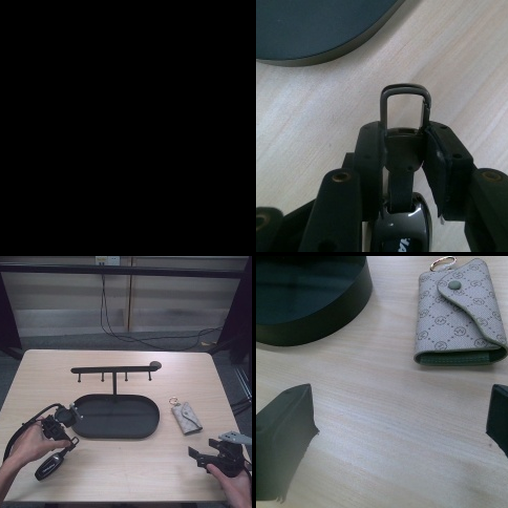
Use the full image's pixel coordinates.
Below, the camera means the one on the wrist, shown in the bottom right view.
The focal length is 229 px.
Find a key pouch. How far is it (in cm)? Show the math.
Location: (458, 314)
Edges: (418, 312), (499, 312)
Apparent size = 499 - 418 = 81 px
True size ~ 6.1 cm
Distance = focal length * true size / apparent size = 229 * 6.1 / 81 = 17.2 cm
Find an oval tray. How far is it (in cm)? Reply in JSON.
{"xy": [290, 329], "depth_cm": 20.7}
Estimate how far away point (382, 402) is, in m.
0.170
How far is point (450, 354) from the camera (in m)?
0.171
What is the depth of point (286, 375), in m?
0.204
